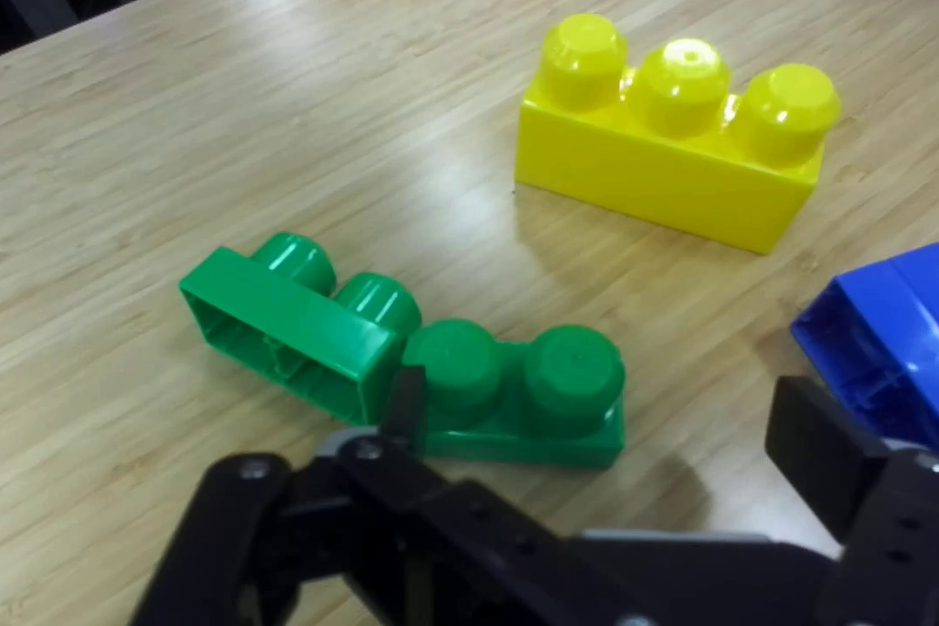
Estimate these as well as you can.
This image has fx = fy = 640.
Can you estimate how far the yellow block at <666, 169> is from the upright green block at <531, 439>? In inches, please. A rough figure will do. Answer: 4
